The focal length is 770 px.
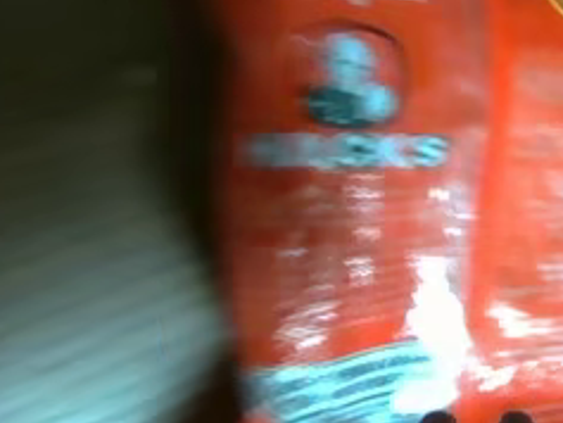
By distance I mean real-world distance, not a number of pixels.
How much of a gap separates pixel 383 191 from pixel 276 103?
0.073ft

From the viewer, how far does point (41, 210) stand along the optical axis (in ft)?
0.477

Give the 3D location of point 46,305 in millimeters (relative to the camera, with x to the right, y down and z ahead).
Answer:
(-39, 16, 147)

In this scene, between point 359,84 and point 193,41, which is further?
point 193,41

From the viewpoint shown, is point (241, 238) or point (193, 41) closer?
point (241, 238)

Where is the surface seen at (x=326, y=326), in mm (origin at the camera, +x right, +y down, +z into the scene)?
(8, 19, 129)

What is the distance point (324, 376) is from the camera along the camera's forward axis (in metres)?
0.130

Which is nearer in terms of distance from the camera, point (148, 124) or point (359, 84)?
point (359, 84)

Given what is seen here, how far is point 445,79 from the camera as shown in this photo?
0.130 metres

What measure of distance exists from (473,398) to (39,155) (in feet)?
0.287

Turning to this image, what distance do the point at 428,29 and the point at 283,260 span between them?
0.045 meters

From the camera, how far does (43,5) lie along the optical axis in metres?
0.142

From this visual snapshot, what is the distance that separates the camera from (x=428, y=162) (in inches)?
5.12

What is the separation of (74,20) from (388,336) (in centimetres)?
7.7

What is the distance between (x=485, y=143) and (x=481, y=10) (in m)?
0.024

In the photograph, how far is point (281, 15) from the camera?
0.404 feet

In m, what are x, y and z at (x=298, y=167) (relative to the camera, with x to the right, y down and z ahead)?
(0.003, -0.007, 0.125)

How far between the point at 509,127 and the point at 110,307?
7.9cm

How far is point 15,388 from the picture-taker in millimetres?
147

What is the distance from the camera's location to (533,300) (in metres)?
0.144

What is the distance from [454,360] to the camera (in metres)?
0.137
